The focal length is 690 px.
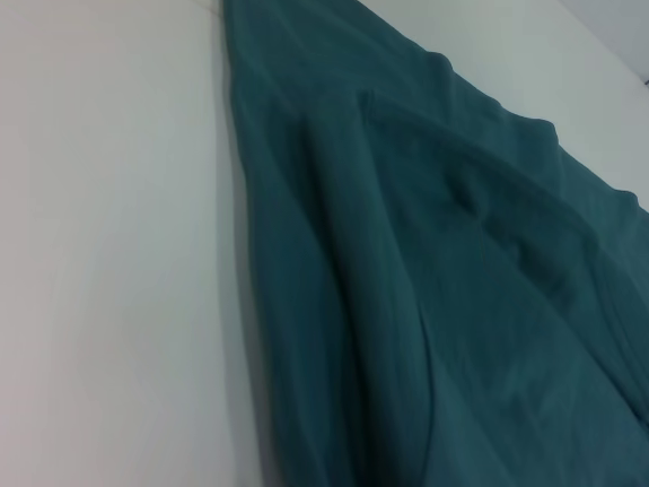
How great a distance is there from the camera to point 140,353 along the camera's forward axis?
19.4 cm

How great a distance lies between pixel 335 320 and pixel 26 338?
0.365 ft

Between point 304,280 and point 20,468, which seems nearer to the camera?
point 20,468

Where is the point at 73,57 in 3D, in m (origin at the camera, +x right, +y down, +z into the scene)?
(-0.088, -0.065, 0.245)

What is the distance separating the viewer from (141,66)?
268 millimetres

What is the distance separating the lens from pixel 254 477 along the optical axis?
19.7cm

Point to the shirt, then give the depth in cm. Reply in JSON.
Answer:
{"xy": [444, 319], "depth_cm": 30.6}

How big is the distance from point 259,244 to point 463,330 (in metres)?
0.113

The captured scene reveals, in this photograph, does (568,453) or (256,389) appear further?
(568,453)

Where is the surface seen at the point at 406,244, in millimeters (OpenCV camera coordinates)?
(38, 1, 321)

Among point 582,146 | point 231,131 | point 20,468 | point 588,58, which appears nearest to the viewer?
point 20,468

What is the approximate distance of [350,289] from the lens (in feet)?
0.856

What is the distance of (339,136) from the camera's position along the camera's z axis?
12.38 inches

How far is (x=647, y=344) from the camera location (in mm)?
437

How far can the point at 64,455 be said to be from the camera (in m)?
0.163

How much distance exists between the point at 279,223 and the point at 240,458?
96 millimetres

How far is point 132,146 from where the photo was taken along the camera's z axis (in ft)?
0.784

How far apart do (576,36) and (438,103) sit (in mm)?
587
